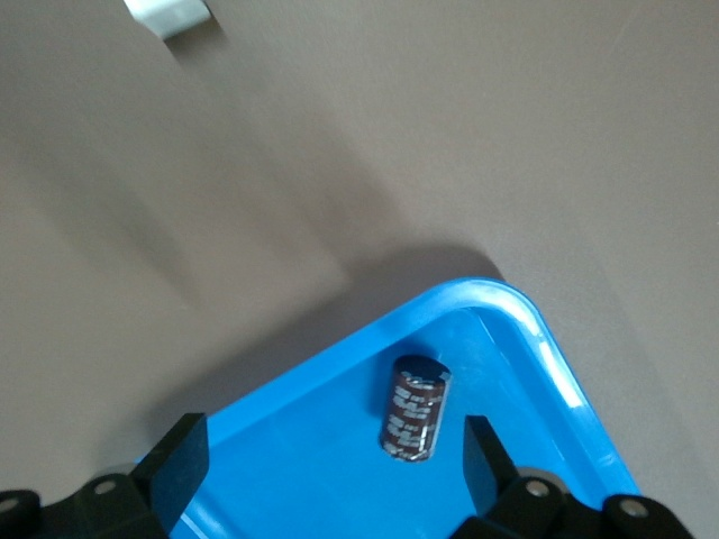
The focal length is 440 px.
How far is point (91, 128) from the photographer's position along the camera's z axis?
7.90 inches

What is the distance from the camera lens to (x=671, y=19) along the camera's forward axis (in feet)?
0.617

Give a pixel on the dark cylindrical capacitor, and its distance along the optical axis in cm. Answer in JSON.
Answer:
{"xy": [417, 409], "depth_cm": 21.1}

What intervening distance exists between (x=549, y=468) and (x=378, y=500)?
4.10 inches

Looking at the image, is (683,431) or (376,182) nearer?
(376,182)

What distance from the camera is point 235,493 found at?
0.260 meters

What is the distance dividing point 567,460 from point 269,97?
25.5 cm

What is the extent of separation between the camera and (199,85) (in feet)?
0.642

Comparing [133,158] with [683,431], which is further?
[683,431]

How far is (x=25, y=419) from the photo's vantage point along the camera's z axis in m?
0.248

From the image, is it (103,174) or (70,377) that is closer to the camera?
(103,174)

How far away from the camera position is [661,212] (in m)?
0.213

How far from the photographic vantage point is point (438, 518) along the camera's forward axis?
26.6 cm

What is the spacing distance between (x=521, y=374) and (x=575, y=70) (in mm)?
150

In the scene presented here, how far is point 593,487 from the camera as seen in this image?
24.0 cm

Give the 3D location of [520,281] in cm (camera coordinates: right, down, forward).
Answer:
(8.1, 0.4, 22.3)

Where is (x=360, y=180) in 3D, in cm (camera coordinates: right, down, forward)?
(-0.1, -4.5, 20.8)

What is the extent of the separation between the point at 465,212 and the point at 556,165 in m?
0.048
